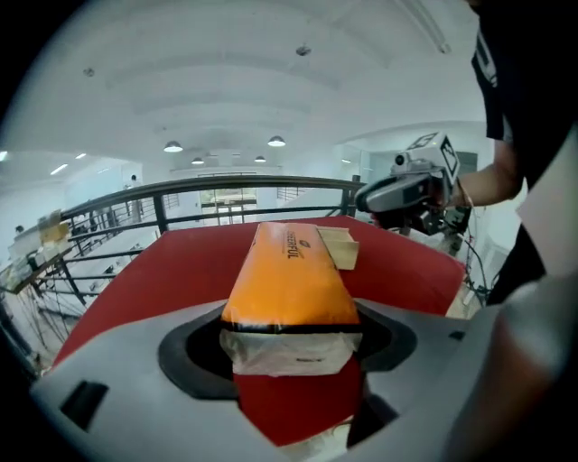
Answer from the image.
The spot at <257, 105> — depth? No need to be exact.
310 cm
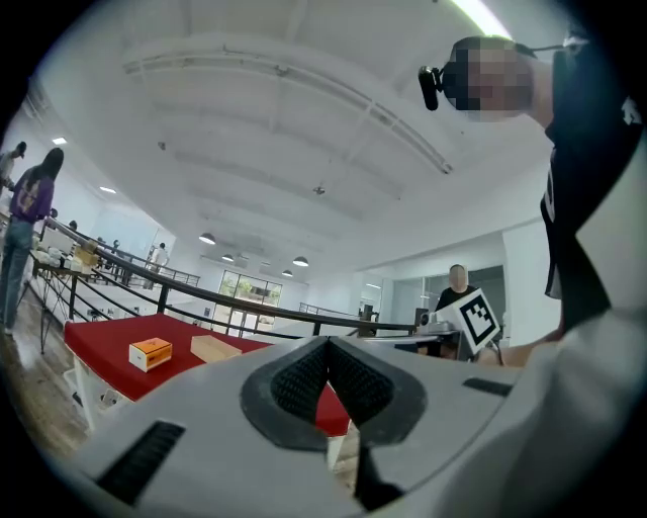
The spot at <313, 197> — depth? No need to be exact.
375 cm
